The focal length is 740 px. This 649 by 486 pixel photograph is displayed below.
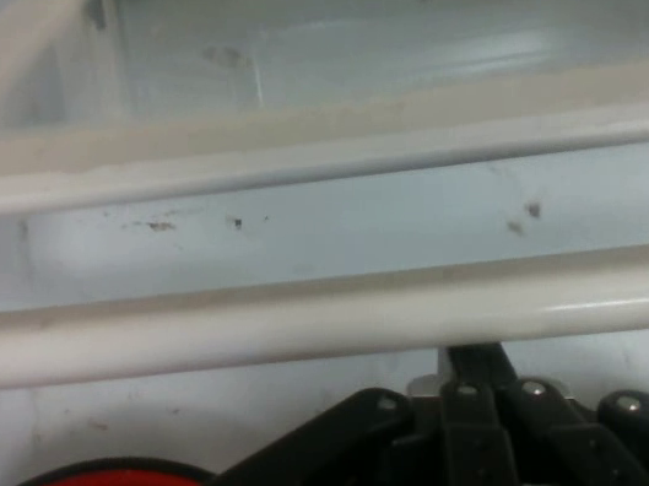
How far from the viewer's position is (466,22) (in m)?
0.378

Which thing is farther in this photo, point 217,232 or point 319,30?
point 319,30

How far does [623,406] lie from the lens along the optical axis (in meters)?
0.131

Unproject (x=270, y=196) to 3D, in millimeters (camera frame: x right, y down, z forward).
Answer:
(-25, -22, 350)

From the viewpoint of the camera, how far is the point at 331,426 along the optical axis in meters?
0.125

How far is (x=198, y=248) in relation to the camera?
0.343 metres

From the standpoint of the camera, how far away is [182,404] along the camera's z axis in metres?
0.310

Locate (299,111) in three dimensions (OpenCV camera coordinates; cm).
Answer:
(-0.6, -3.2, 18.1)

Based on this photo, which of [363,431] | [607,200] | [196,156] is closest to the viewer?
[363,431]

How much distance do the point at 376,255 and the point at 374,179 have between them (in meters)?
0.040

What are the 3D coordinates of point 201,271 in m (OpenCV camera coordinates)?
(-0.055, 0.013, 0.337)

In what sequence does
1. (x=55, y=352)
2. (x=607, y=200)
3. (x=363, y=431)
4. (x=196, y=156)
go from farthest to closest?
(x=607, y=200), (x=55, y=352), (x=196, y=156), (x=363, y=431)

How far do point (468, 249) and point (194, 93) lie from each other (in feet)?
0.540

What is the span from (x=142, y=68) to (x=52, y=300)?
0.132 m

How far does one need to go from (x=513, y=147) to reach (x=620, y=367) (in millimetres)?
169

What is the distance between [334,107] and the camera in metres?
0.180

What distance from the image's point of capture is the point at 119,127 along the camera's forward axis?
190mm

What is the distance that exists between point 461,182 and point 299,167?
0.190 metres

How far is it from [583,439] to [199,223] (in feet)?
0.846

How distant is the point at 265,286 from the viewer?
0.195 meters

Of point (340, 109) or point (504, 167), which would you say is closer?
point (340, 109)

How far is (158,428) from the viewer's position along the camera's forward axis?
307 millimetres

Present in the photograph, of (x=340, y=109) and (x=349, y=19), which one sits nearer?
(x=340, y=109)
